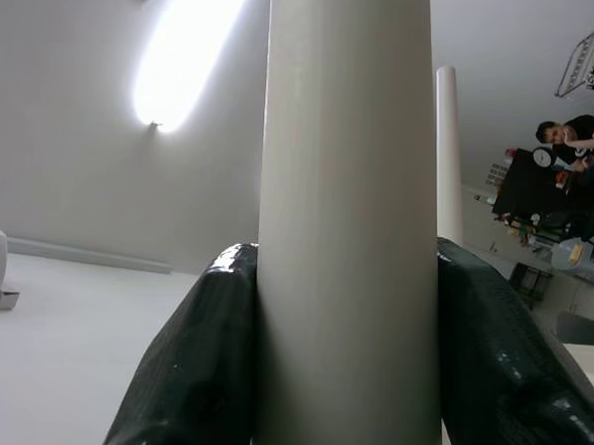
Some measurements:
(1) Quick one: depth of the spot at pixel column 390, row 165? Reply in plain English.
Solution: Roughly 0.069 m from the viewpoint.
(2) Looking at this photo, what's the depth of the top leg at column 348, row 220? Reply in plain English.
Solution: Close to 0.068 m.
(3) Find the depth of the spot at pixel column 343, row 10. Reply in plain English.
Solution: Depth: 0.070 m.
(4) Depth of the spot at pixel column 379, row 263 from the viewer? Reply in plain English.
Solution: Roughly 0.067 m from the viewpoint.
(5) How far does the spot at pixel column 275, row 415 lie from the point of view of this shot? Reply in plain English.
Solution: 0.068 m from the camera.
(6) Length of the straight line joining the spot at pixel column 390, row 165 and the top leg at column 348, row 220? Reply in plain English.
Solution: I'd say 0.012 m.
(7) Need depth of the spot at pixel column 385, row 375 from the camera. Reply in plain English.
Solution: Its depth is about 0.067 m.
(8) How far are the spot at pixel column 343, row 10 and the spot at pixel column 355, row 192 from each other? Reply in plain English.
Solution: Somewhere around 0.032 m.
